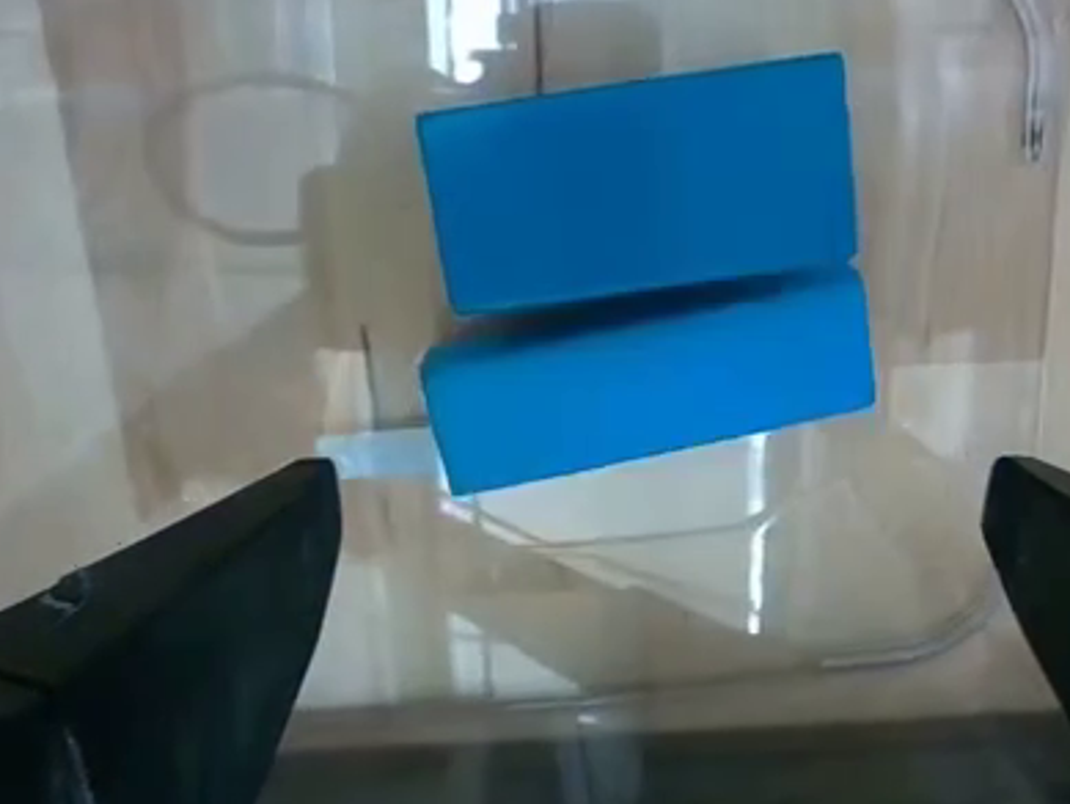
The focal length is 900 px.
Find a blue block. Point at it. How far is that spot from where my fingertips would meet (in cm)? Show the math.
Where the fingertips would meet: at (689, 503), depth ≈ 10.9 cm
Blue block: at (669, 180), depth ≈ 12.7 cm
Ahead = object depth − fingertip depth = 12.7 − 10.9 = 1.8 cm
Right of the fingertips ≈ -0.1 cm
Down from the fingertips ≈ -4.3 cm
Straight-line distance = √(ahead² + right² + down²) = √(1.8² + (-0.1)² + (-4.3)²) = 4.7 cm
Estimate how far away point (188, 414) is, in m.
0.17
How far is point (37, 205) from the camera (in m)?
0.16
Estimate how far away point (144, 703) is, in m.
0.07
